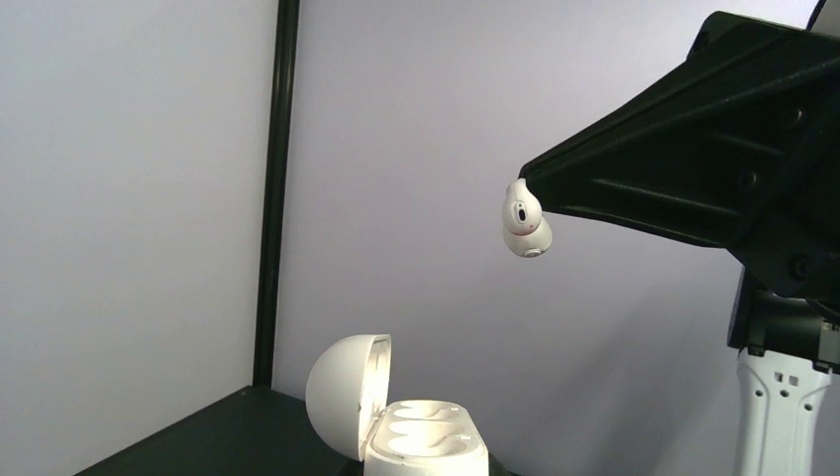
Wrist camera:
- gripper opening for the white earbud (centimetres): 1.3
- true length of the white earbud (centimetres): 2.4
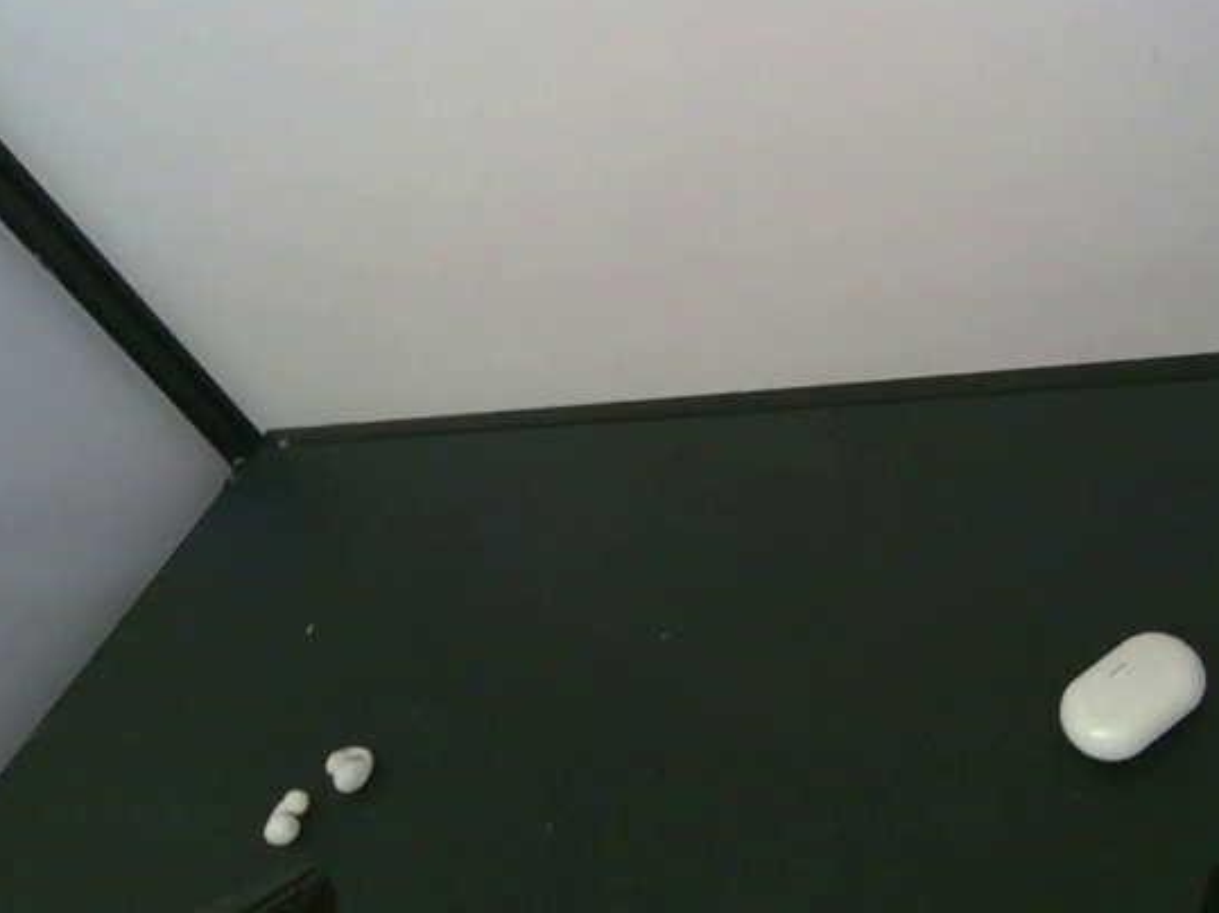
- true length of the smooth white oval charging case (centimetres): 6.6
